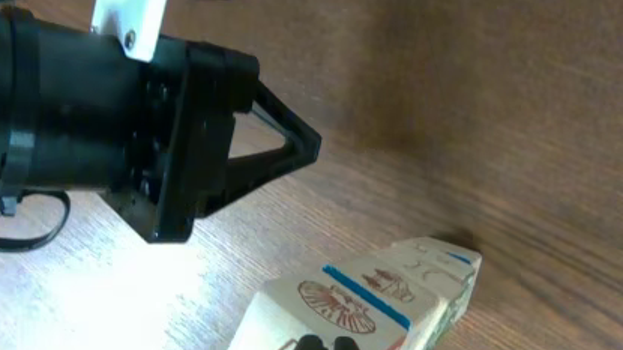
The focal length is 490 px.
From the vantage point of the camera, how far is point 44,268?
38.1cm

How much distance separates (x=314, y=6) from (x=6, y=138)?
188mm

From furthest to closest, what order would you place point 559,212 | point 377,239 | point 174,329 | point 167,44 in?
1. point 174,329
2. point 377,239
3. point 559,212
4. point 167,44

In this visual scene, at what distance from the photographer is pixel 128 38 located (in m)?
0.169

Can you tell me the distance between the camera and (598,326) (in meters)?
0.206

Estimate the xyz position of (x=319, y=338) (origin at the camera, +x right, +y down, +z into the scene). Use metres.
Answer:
(0.001, 0.030, 0.090)

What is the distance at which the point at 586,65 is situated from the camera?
0.215m

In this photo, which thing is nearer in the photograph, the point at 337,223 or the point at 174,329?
the point at 337,223

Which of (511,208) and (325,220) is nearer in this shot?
(511,208)

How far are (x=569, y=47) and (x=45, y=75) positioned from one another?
0.213 meters

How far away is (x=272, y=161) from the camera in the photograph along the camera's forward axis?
0.762ft

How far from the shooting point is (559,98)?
0.220 metres

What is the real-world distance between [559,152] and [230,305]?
0.201 meters

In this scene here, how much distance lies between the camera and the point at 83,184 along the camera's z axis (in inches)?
6.57

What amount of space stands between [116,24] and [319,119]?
0.127 metres

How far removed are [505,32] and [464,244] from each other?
0.104m

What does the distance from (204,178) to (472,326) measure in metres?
0.148

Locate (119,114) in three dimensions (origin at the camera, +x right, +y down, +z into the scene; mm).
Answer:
(-64, -20, 164)

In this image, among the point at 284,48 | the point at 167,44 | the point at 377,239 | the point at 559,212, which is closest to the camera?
the point at 167,44

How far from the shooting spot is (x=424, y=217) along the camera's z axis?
245 mm

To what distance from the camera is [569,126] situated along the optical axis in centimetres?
21.7

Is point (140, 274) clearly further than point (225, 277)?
Yes

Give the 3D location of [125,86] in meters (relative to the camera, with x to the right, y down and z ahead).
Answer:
(-0.063, -0.030, 0.166)
